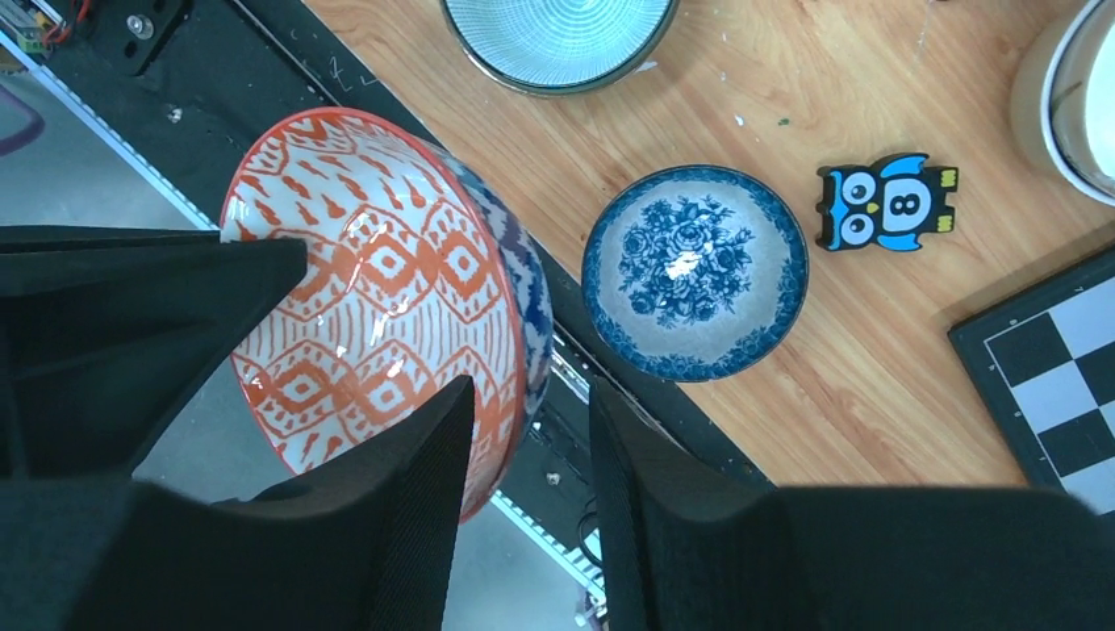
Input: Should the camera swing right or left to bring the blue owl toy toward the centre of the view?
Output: right
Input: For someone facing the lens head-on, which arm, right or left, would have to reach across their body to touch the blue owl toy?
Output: right
